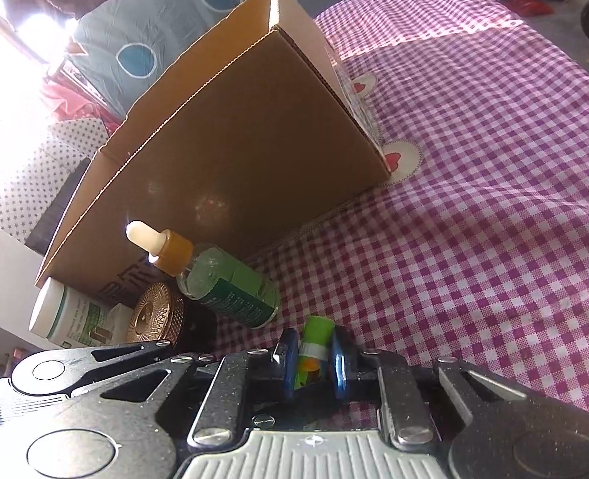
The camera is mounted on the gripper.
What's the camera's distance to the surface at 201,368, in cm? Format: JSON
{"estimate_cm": 9.3}

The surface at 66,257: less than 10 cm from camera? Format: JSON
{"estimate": false}

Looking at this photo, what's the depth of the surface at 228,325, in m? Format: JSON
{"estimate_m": 0.217}

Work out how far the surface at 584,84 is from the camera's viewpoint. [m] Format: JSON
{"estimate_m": 0.131}

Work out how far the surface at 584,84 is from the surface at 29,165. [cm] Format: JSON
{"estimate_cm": 140.2}

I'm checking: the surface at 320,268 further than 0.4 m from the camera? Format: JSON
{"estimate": false}

